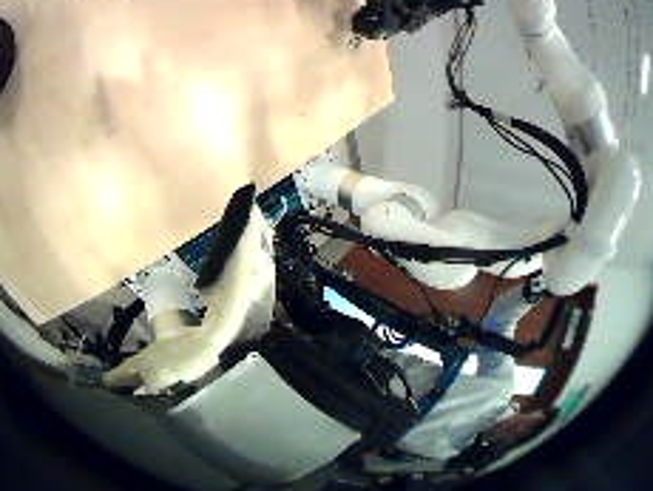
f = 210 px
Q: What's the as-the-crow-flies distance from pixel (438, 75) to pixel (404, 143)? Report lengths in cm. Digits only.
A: 50.3
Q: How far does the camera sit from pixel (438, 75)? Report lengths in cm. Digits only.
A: 72.7
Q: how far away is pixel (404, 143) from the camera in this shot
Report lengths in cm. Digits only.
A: 120.5
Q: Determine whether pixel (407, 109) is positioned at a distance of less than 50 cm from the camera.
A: No
